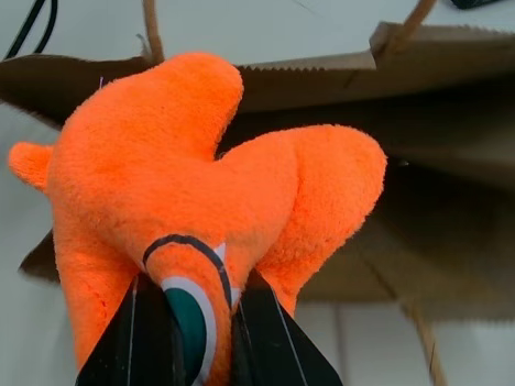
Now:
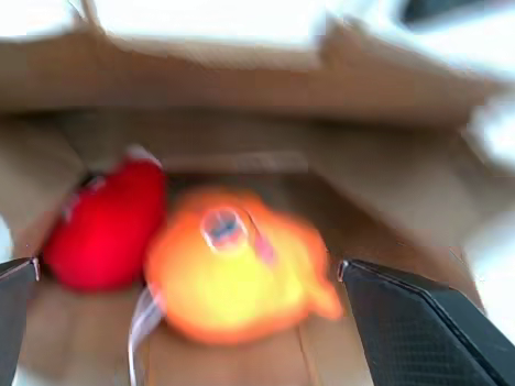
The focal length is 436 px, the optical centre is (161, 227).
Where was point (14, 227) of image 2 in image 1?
hidden
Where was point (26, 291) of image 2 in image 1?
on the gripper
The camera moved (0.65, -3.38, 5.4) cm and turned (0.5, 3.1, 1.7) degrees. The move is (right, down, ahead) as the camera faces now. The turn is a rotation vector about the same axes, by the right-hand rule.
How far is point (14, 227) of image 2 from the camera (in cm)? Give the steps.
Match in image 1: hidden, so can't triangulate
Depth by eye ≈ 15.9 cm
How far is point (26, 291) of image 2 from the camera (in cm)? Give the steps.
Match in image 1: it moves with the camera, so can't triangulate
Depth by eye ≈ 9.7 cm
